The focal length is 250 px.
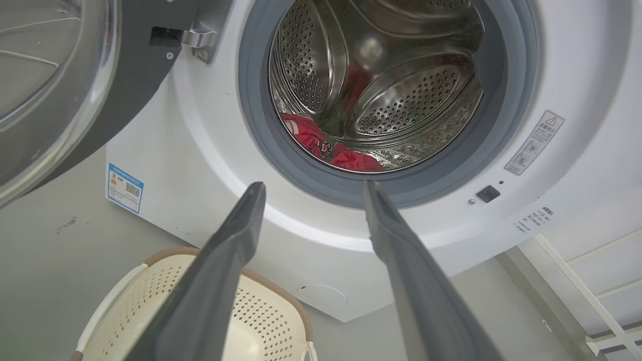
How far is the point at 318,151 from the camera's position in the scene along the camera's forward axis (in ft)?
1.817

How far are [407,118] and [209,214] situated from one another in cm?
57.7

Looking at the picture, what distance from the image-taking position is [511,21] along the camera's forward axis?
0.228 m

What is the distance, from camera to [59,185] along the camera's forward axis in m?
0.482

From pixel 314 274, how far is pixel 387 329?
1.206 feet

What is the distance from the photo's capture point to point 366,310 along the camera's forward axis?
54.4 centimetres

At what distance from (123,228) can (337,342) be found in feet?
1.774

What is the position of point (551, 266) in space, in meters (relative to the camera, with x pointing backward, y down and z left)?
(-1.477, 0.575, -1.439)

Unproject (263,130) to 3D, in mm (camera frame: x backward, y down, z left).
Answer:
(-352, -62, 79)

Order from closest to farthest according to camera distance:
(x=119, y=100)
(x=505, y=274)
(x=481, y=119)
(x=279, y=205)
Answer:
1. (x=119, y=100)
2. (x=481, y=119)
3. (x=279, y=205)
4. (x=505, y=274)

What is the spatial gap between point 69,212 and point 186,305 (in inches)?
23.97

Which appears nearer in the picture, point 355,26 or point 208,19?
point 208,19

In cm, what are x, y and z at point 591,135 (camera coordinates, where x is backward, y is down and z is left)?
(-25.7, -4.2, -29.7)

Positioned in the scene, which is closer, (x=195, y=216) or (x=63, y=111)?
(x=63, y=111)

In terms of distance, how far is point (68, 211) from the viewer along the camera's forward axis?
46.4cm

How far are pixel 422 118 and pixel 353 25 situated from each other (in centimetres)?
31.6

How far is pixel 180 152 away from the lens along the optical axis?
1.234ft

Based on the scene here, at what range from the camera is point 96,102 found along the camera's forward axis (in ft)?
0.469

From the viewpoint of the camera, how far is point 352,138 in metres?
0.770

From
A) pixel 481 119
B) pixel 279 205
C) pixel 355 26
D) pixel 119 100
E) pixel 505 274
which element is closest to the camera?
pixel 119 100

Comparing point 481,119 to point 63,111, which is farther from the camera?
point 481,119

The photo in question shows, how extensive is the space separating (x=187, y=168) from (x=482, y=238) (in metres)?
0.465

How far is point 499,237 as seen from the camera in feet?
1.171
